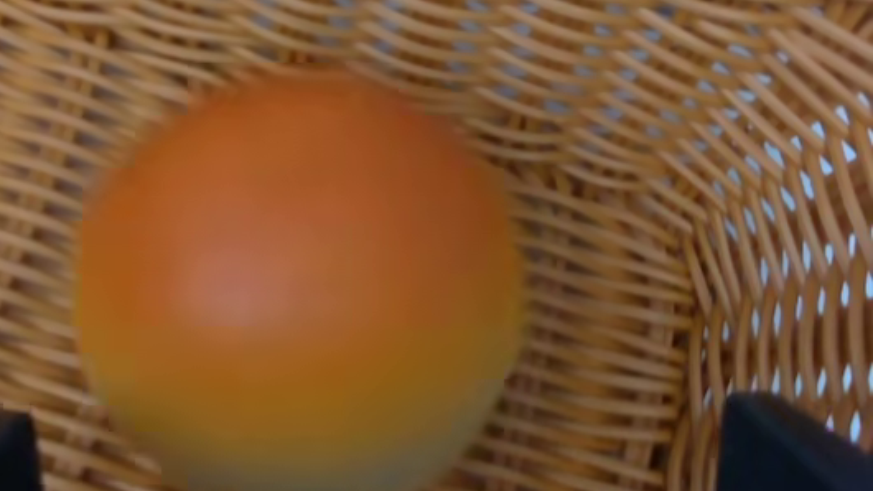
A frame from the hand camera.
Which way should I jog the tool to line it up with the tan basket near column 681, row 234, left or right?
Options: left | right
right
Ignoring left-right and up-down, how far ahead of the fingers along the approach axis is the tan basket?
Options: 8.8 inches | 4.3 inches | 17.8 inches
4.3 inches
